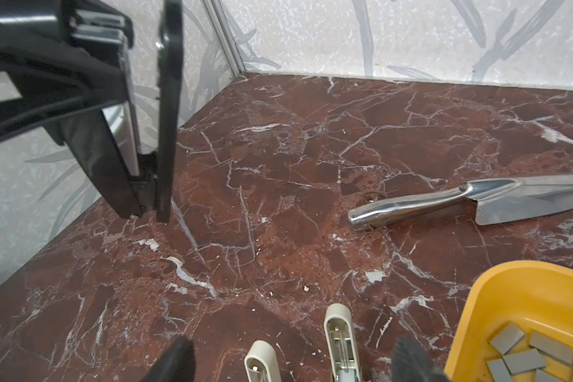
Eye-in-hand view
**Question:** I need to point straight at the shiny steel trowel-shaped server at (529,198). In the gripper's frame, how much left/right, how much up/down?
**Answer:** right by 26.2 cm, down by 8.7 cm

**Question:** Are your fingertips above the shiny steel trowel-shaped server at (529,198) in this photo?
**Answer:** no

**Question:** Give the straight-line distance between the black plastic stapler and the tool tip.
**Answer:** approximately 10.1 cm

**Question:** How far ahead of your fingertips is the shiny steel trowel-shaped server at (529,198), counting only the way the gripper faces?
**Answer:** approximately 22.3 cm

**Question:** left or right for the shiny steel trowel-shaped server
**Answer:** right

